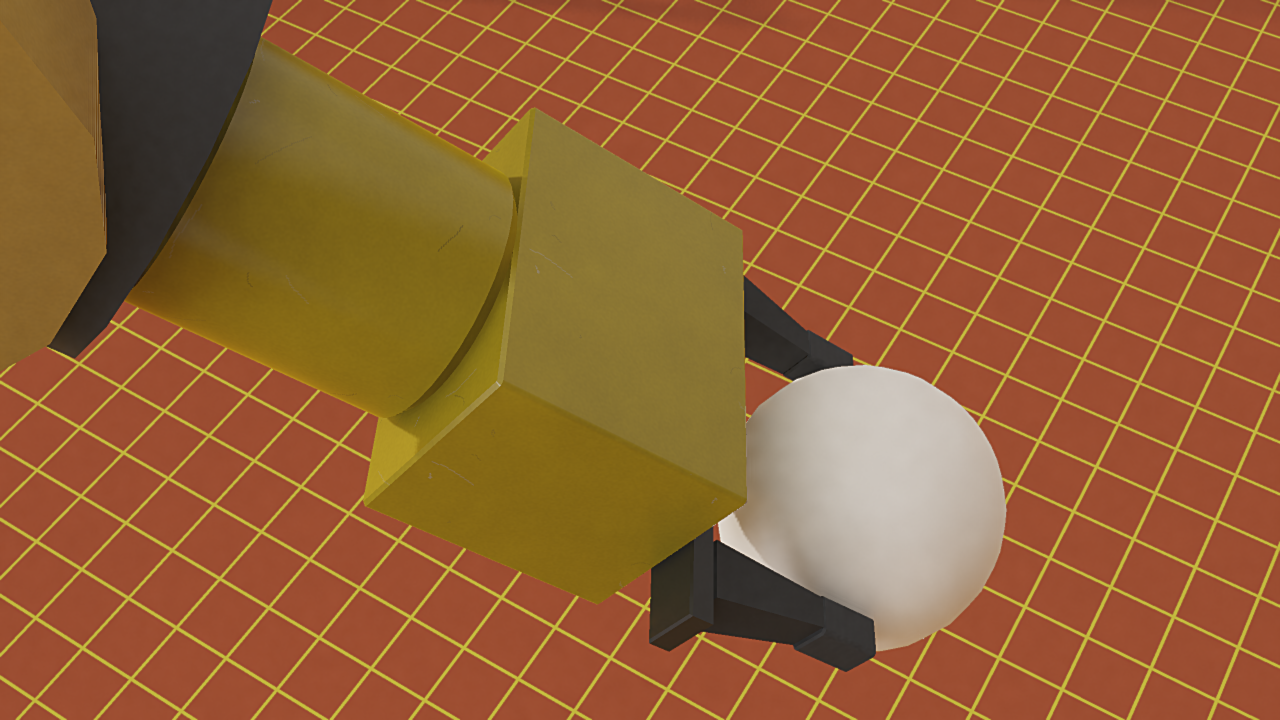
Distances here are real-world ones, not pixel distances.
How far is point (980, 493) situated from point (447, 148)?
0.138 meters

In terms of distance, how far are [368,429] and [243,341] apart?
35.5 centimetres

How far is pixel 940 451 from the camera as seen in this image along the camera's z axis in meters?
0.325

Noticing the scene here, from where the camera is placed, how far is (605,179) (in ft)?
1.026

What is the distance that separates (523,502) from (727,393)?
0.153 feet

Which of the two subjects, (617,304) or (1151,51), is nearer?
(617,304)

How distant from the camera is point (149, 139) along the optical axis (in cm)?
23.4

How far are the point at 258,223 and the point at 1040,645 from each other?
1.285 feet

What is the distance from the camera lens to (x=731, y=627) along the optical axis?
1.008 feet

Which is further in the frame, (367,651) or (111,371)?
(111,371)

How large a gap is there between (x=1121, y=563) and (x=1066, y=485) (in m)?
0.039

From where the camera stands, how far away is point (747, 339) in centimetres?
35.9

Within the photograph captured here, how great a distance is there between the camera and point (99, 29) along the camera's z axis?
0.757 ft

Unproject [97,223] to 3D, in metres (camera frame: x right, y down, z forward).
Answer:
(-0.082, -0.021, 0.227)

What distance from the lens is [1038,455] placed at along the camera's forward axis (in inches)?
24.00

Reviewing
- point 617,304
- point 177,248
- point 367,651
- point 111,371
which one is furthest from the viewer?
point 111,371

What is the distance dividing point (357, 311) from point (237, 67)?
0.049 meters

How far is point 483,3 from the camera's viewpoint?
79.2 cm

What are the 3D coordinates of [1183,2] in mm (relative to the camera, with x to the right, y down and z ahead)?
(284, -187, 782)

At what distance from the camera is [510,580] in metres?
0.579

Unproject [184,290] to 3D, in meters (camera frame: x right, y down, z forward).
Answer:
(-0.080, -0.012, 0.261)

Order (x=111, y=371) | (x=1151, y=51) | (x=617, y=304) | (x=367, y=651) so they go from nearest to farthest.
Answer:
(x=617, y=304)
(x=367, y=651)
(x=111, y=371)
(x=1151, y=51)
